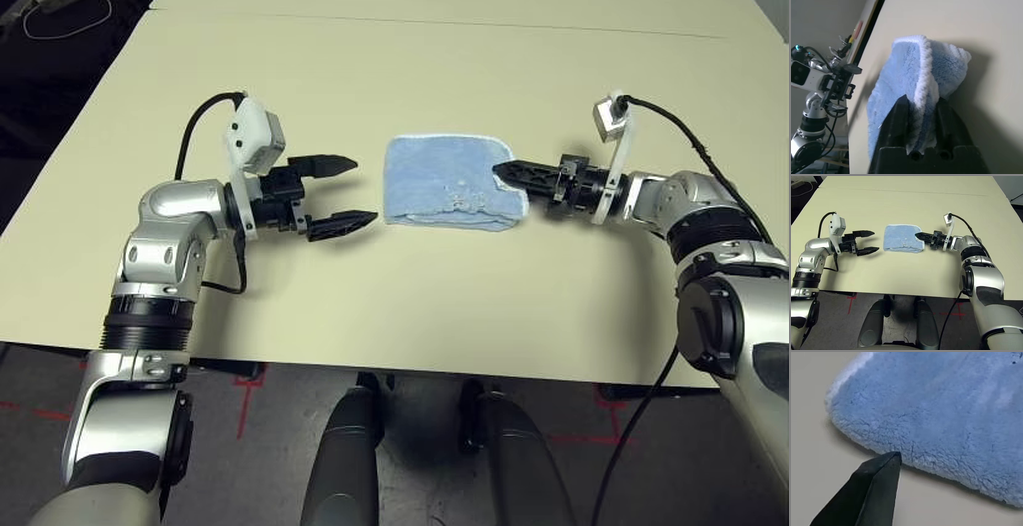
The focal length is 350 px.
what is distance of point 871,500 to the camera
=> 10.0 centimetres from the camera.
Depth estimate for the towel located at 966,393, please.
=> The depth is 20.5 centimetres.
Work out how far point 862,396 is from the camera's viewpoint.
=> 21.6 centimetres from the camera.
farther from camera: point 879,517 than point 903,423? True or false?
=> false
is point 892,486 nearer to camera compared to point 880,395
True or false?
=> true
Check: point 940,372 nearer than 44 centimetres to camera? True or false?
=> true
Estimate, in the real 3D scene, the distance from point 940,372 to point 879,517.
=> ~13.6 centimetres
